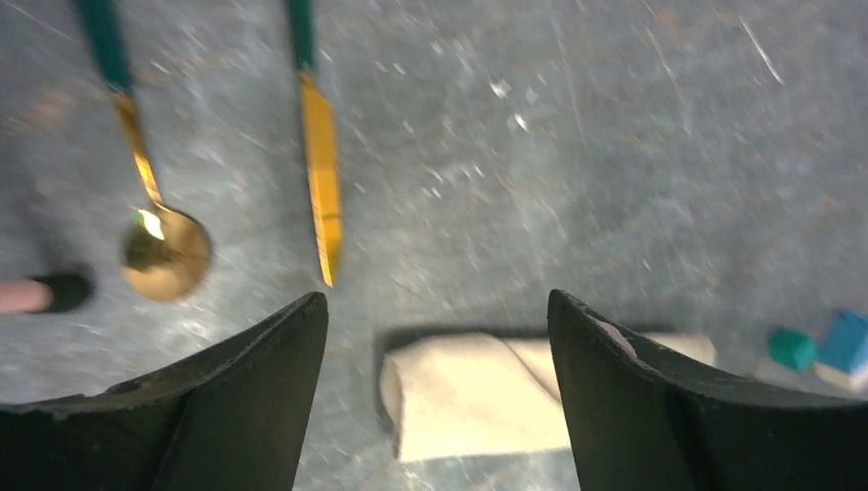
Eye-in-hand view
Question: In this wrist-cam shot, is the gold blade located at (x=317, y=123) on the left or the right side of the fingers?
Answer: left

Question: How far must you still advance to be level with the teal cube?
Answer: 0.106 meters

Question: Horizontal alignment with the teal cube requires moving which way, left or right?
Answer: right

Question: 0.08 meters forward along the gripper axis — would that still leave it short of the gold blade? True or false?
Answer: true

